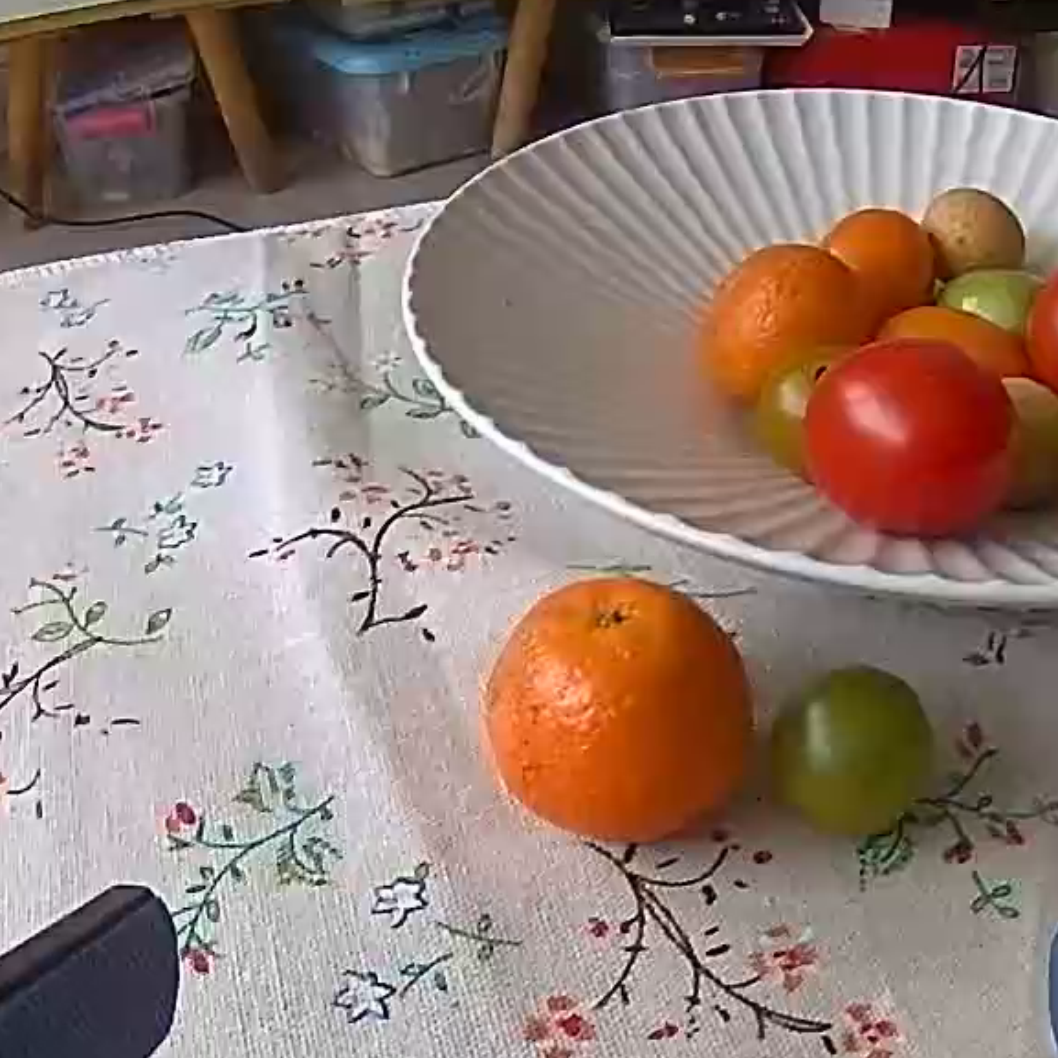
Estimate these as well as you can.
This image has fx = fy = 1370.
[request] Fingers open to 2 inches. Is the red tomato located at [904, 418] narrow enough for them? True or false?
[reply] true
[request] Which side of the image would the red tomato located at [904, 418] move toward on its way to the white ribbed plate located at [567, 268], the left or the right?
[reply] left
